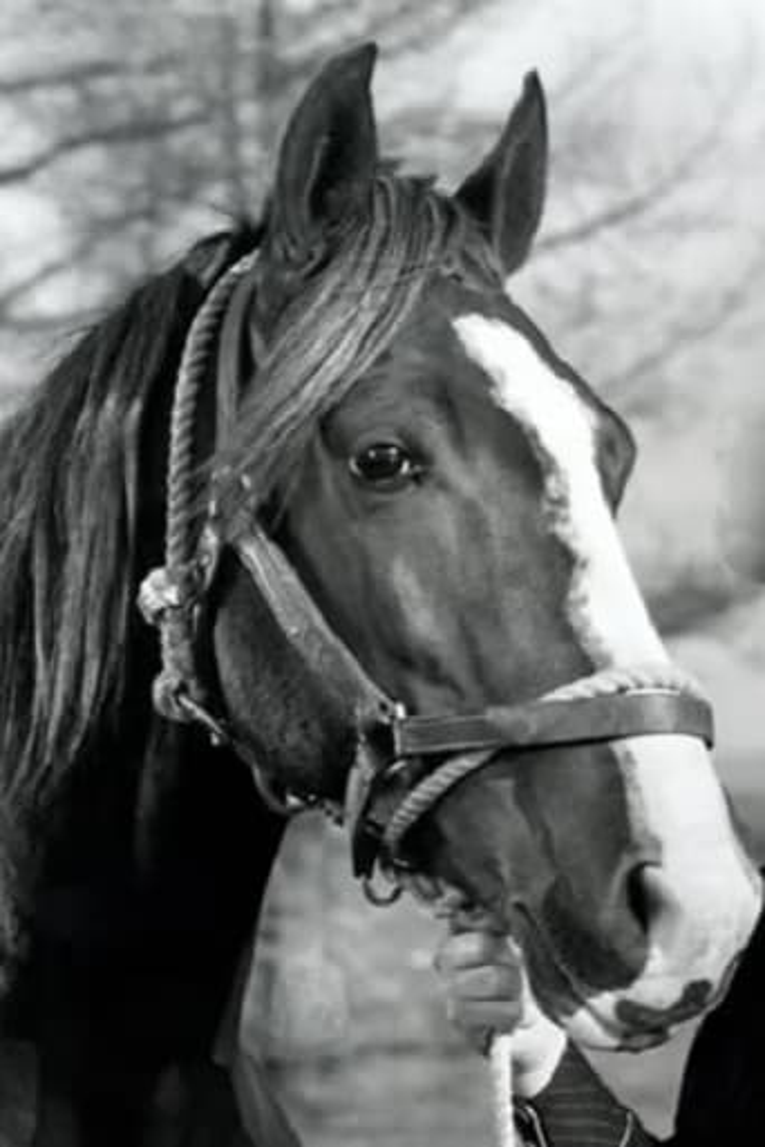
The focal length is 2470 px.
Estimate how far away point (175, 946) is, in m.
1.708
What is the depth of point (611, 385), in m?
1.999
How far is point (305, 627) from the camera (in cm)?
157.4
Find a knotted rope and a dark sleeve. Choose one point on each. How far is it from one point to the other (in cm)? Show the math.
Knotted rope: pixel (180, 519), depth: about 162.3 cm
Dark sleeve: pixel (578, 1112), depth: about 171.9 cm
Gap in the image plane: about 49.2 cm
Depth gap = 171.9 - 162.3 = 9.6 cm
Total distance = sqrt(gap in the image plane^2 + depth gap^2) = sqrt(49.2^2 + 9.6^2) = 50.1 cm
